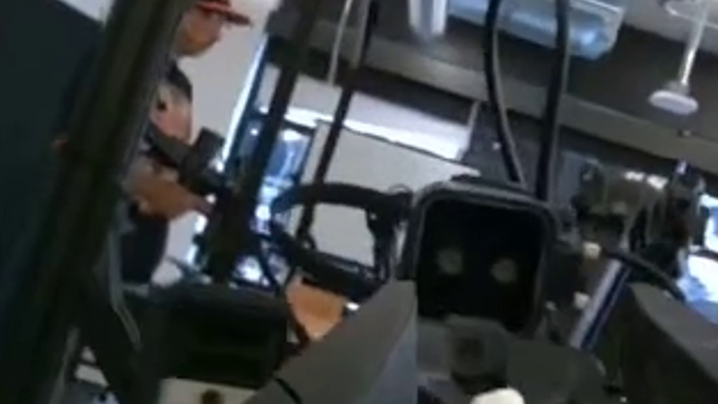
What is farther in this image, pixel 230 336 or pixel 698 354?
pixel 230 336

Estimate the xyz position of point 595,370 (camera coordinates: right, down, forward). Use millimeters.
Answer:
(67, 48, 204)

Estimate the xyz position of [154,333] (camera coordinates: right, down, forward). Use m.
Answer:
(-0.058, 0.038, 0.227)

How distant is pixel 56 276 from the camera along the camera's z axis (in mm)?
489

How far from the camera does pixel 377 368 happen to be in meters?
0.079

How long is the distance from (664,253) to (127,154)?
35.5 centimetres

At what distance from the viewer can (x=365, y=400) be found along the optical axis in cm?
7.2

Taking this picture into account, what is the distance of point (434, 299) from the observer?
0.810 feet

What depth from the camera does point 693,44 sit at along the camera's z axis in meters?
3.918

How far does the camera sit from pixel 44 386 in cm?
48.7

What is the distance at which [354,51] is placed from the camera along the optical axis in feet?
12.936

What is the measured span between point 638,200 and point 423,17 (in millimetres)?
3871

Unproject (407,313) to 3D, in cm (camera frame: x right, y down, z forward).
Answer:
(0.6, 1.4, 9.5)

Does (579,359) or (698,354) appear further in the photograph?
(579,359)

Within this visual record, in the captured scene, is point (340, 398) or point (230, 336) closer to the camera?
point (340, 398)

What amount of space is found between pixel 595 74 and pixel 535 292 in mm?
4167

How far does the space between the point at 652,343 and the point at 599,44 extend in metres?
4.171

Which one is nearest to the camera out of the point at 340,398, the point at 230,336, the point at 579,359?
the point at 340,398

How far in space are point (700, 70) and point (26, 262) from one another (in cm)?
418.9

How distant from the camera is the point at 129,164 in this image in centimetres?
50.0

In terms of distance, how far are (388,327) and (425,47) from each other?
4.380 metres

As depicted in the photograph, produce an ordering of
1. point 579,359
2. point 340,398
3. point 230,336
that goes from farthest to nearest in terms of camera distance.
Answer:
point 230,336, point 579,359, point 340,398

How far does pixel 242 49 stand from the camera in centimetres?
405.0
